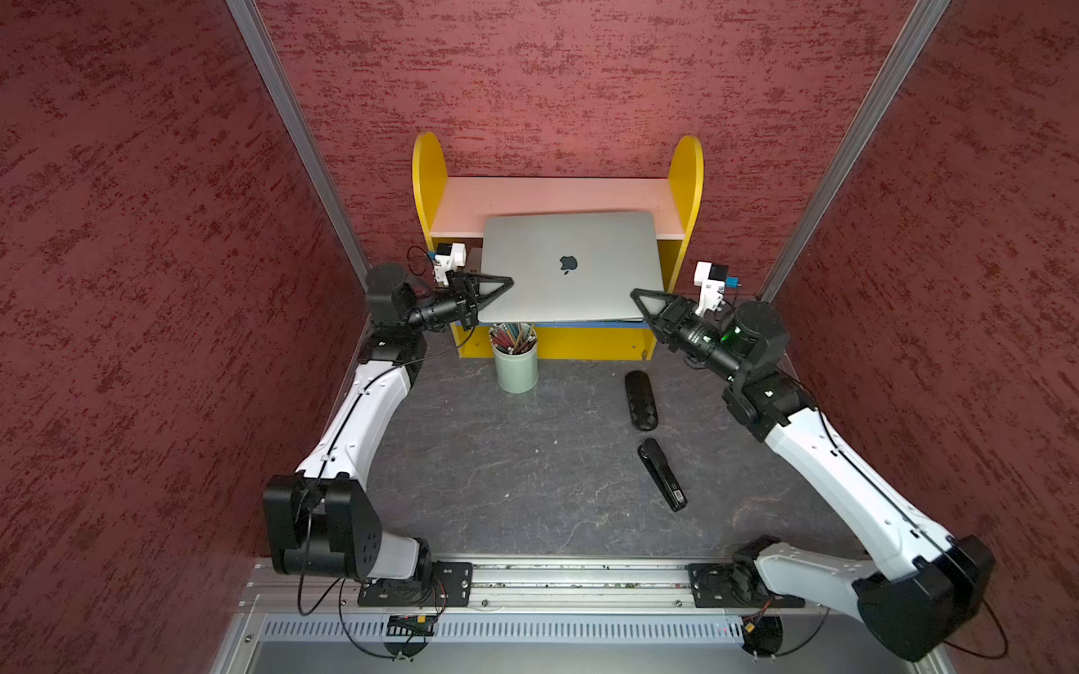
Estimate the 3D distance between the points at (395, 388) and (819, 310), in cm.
101.9
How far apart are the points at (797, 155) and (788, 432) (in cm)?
73.7
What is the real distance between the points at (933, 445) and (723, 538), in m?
0.405
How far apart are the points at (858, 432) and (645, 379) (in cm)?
47.1
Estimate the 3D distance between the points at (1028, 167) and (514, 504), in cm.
100.1
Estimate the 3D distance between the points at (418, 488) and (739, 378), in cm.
68.6
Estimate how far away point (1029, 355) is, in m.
0.577
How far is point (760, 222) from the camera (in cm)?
107.0
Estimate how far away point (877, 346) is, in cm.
84.7
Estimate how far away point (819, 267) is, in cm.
103.3
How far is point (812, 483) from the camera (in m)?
0.486
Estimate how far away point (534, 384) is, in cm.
103.4
